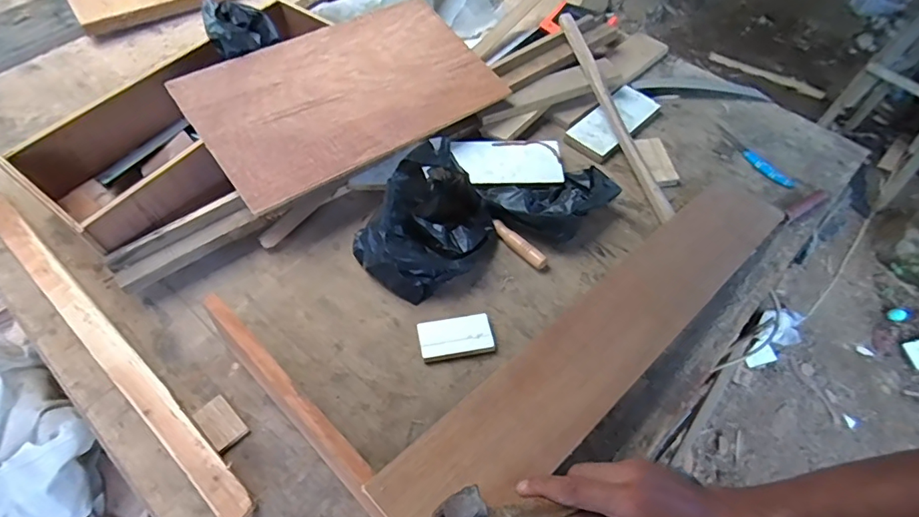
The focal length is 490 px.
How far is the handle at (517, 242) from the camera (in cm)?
78.3
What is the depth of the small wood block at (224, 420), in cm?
63.5
